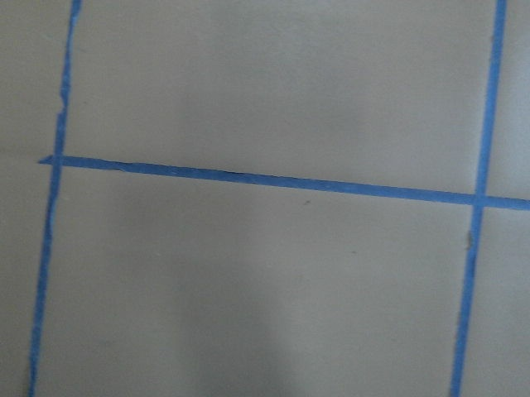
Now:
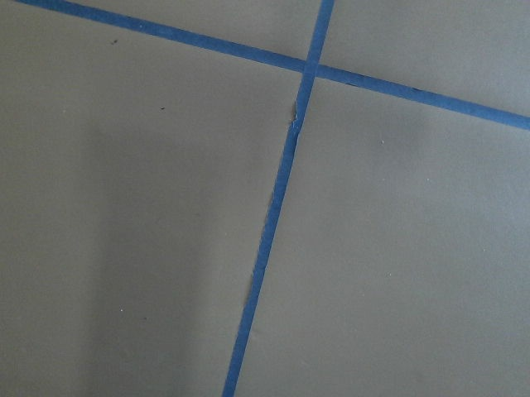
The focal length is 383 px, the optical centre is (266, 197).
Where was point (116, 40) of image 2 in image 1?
[307, 200]
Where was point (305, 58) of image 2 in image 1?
[473, 193]
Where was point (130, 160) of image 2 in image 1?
[331, 300]
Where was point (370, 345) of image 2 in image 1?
out of view
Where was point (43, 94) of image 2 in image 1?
[250, 254]
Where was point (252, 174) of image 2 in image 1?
[440, 298]
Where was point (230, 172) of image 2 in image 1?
[421, 299]
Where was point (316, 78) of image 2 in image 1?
[485, 208]
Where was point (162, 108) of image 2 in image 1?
[354, 252]
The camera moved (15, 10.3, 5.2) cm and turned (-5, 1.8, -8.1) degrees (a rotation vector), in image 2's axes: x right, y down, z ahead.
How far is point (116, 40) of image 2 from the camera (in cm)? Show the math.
Match in image 1: (307, 200)
Lens distortion: small
With the camera's turn undone = (307, 200) rotated by (5, -1.8, 8.1) degrees = (297, 172)
Disparity in x = 297 − 116 = 181 px
Pixels from centre = 297 − 266 = 31 px
Depth = (focal length × move right − pixels from centre × move ahead) / disparity = (383 × 15 − 31 × 5.2) / 181 = (5745 − 161.2) / 181 = 5583.8 / 181 = 30.8 cm
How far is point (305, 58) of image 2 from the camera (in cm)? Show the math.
Match in image 1: (473, 193)
Lens distortion: small
With the camera's turn undone = (473, 193) rotated by (5, -1.8, 8.1) degrees = (459, 188)
Disparity in x = 459 − 305 = 154 px
Pixels from centre = 459 − 266 = 193 px
Depth = (focal length × move right − pixels from centre × move ahead) / disparity = (383 × 15 − 193 × 5.2) / 154 = (5745 − 1003.6) / 154 = 4741.4 / 154 = 30.8 cm
